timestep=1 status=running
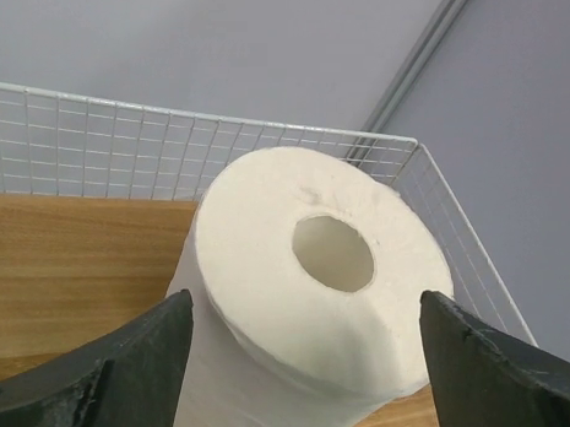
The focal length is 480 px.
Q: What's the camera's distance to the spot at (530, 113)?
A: 28.4 in.
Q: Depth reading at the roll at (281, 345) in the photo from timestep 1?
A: 6.1 in.
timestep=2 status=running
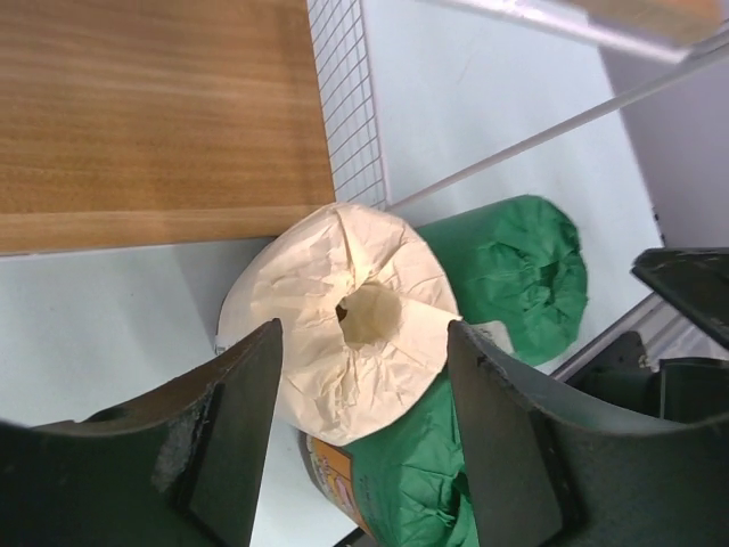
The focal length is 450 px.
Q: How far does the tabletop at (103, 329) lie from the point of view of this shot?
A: 10.1 in.
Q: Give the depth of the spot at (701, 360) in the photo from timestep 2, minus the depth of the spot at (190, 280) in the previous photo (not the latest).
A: 7.5 in.
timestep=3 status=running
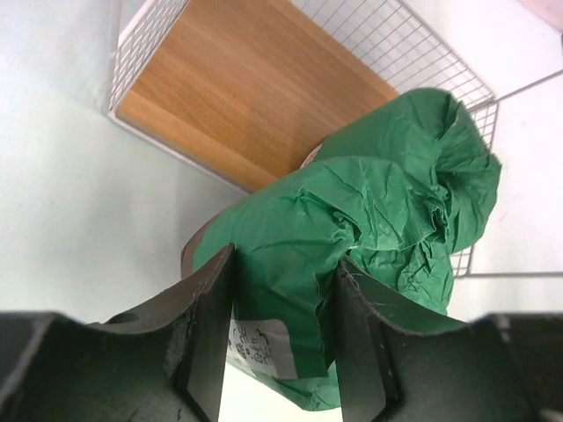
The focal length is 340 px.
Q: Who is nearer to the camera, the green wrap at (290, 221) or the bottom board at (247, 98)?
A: The green wrap.
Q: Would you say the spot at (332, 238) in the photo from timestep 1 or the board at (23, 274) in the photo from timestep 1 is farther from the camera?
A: The board at (23, 274) in the photo from timestep 1.
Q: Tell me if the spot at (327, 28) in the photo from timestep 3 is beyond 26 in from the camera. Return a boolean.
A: False
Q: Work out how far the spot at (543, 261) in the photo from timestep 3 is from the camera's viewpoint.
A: 18.5 in.
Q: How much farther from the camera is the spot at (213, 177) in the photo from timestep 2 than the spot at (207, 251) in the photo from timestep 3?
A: 5.3 in.
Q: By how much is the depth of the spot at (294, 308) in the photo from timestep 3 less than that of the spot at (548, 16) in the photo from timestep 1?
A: 22.4 in.
